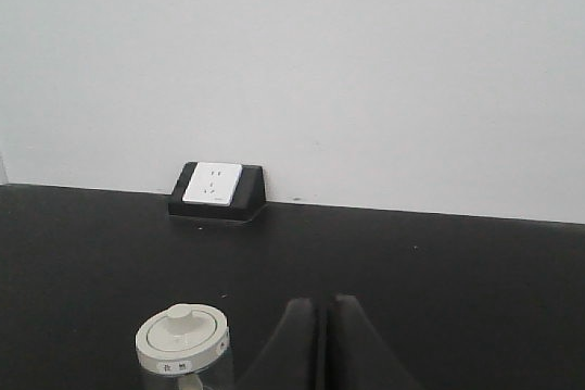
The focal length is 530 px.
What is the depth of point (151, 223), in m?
0.892
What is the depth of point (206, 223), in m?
0.878
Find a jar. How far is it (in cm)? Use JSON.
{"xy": [182, 344], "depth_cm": 45.4}
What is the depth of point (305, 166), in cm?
91.4
